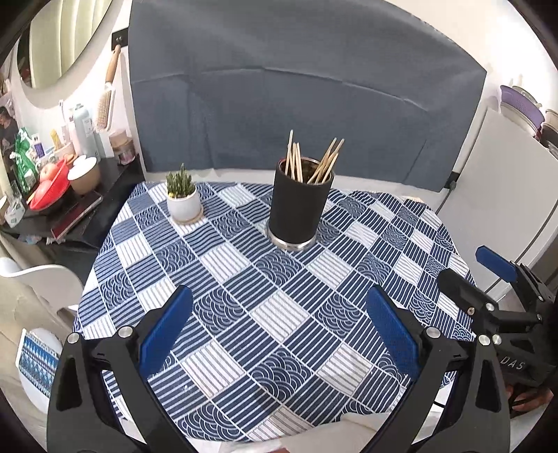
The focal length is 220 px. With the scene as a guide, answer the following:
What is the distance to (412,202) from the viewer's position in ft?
2.093

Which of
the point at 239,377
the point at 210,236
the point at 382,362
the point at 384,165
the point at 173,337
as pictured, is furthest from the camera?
the point at 384,165

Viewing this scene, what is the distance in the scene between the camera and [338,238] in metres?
0.491

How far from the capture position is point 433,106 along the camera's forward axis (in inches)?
18.98

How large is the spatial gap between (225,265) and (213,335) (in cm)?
14.2

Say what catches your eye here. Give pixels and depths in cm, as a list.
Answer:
- worktop (401, 223): 56.1 cm
- small potted plant (183, 199): 41.3 cm
- black cup (300, 206): 37.5 cm
- wooden chopsticks (325, 165): 39.3 cm

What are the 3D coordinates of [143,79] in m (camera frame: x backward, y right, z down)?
(-0.389, -0.364, -0.399)

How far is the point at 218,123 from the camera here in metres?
0.523

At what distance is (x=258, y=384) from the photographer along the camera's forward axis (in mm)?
256

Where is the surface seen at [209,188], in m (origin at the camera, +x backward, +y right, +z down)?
(-0.560, -0.187, -0.105)

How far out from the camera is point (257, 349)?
297 mm

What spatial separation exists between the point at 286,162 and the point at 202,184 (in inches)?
11.08

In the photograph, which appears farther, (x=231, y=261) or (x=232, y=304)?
(x=231, y=261)

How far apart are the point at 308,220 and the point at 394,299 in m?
0.249

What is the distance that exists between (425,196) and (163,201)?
0.975 m

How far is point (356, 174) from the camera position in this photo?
68.2 cm

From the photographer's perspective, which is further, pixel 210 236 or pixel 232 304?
pixel 210 236

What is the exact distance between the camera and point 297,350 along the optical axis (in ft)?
0.994
